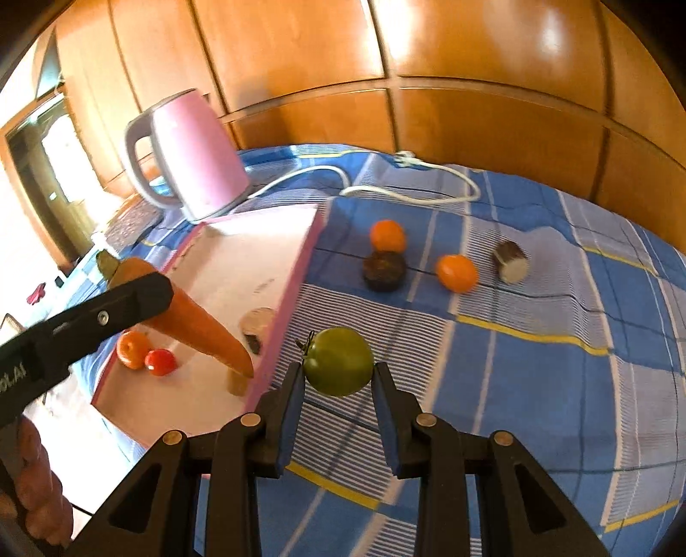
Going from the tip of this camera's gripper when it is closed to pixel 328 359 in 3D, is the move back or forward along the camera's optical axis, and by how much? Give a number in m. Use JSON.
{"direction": "back", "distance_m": 0.019}

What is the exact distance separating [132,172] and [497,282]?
505 mm

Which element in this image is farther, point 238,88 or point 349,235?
point 238,88

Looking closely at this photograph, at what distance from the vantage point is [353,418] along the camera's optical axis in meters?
0.16

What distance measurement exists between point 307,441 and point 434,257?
8.03 inches

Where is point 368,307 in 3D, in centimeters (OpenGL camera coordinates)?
(2.7, -0.7, -22.6)

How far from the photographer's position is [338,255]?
279mm

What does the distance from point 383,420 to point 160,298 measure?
105 mm

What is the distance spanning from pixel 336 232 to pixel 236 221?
143 millimetres

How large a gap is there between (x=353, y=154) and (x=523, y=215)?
30.3 cm

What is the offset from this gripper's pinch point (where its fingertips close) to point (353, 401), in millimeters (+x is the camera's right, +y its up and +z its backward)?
(10, -34, -42)

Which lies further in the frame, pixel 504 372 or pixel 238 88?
pixel 238 88

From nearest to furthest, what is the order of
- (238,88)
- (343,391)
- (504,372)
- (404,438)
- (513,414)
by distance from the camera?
(404,438) < (343,391) < (513,414) < (504,372) < (238,88)

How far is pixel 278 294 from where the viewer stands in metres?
0.25

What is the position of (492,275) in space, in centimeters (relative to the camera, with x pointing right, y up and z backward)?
(15.1, 2.3, -22.4)

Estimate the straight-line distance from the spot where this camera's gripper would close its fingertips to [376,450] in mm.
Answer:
64

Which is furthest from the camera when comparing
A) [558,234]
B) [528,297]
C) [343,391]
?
[558,234]

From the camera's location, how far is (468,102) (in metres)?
0.29

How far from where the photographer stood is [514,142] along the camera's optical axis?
299mm

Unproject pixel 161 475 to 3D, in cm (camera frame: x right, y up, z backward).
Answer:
(-4.7, -4.7, -4.7)

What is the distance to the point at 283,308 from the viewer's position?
0.21 m

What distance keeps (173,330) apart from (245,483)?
91 millimetres

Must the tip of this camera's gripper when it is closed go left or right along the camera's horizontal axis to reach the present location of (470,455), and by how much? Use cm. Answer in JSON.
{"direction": "right", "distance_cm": 4.0}

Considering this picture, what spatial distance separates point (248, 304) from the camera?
24.8 centimetres

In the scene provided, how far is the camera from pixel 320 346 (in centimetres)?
11.4

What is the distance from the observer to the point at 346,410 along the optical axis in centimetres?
16.7

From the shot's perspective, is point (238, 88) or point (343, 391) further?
point (238, 88)
